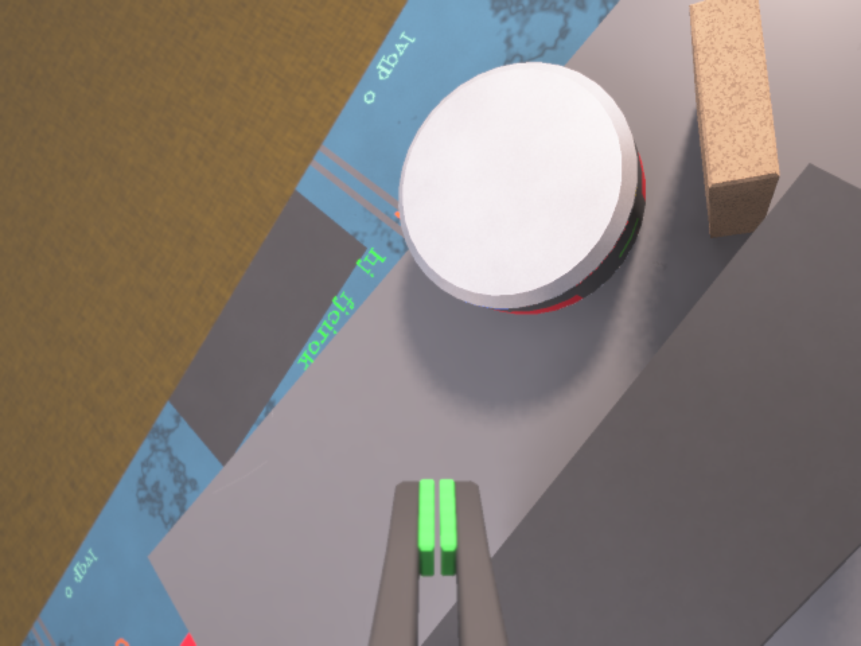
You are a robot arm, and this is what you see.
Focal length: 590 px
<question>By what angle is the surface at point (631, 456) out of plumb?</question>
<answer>approx. 90°</answer>
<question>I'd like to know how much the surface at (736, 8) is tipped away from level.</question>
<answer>approx. 0°</answer>
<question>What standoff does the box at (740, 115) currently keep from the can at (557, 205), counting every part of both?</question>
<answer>approx. 0.02 m</answer>
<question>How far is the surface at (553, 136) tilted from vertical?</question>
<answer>approx. 90°</answer>
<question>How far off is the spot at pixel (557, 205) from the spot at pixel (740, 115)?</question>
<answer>approx. 0.06 m</answer>
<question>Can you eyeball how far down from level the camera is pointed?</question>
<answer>approx. 64°</answer>
